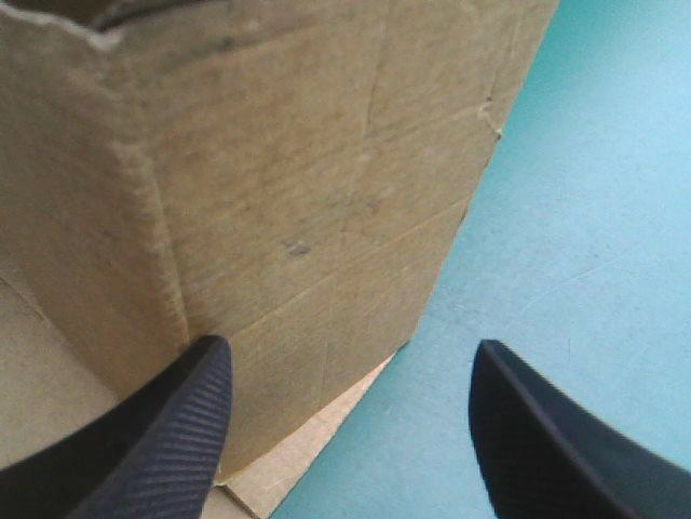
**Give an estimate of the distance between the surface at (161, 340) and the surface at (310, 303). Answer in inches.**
Approximately 1.7 in.

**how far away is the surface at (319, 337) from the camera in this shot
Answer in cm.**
Approximately 16.9 cm.

